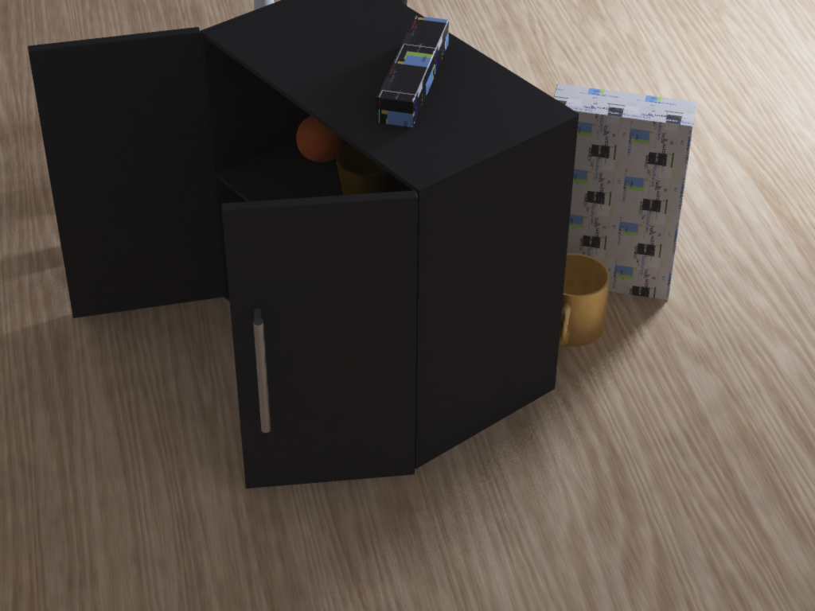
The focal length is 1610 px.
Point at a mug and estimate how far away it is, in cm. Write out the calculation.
Pixel: (586, 308)
Opposite edges: (581, 345), (589, 256)
Span in pixels = √((589 − 581)² + (345 − 256)²) = 89 px
True span ≈ 12.0 cm
Depth = focal length × true span ÷ span in pixels = 1610 × 12.0 ÷ 89 = 217.1 cm
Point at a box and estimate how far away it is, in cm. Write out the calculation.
Pixel: (412, 71)
Opposite edges: (393, 62), (432, 79)
Span in pixels = √((432 − 393)² + (79 − 62)²) = 43 px
True span ≈ 4.8 cm
Depth = focal length × true span ÷ span in pixels = 1610 × 4.8 ÷ 43 = 179.7 cm
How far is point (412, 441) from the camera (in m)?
1.90
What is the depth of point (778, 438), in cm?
199.2
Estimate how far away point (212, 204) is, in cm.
209.1
